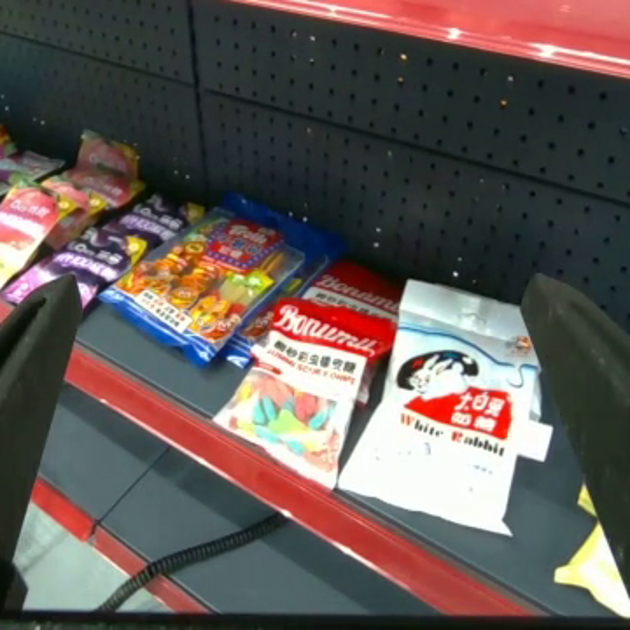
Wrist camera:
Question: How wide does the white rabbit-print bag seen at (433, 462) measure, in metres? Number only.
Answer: 0.12

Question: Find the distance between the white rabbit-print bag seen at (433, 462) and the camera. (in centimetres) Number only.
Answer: 48

